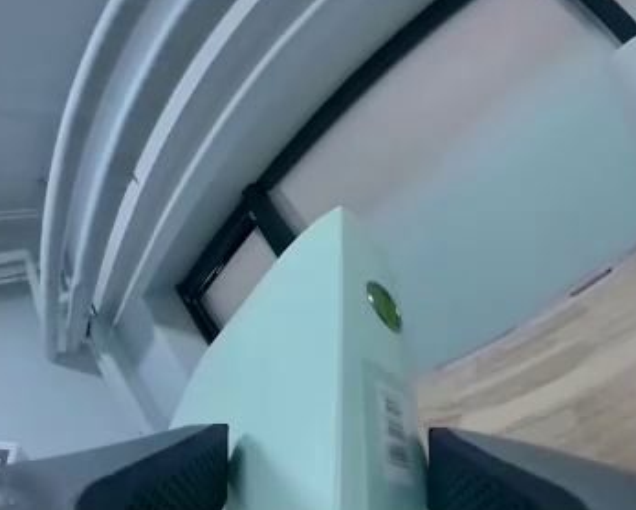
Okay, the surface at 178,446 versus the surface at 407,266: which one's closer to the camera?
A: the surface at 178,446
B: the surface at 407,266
A
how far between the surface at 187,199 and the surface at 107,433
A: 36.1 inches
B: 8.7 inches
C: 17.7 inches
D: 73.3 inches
D
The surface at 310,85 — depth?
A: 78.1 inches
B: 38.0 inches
B
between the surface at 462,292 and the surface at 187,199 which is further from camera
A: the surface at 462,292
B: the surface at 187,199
B
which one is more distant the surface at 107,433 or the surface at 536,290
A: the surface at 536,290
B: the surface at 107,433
B
